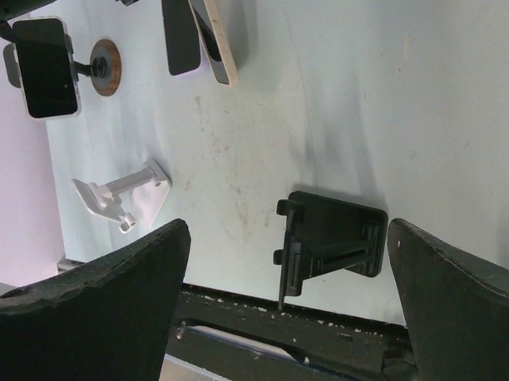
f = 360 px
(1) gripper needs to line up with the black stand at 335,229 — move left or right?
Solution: Right.
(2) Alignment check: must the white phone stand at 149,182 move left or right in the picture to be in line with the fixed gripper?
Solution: Right.
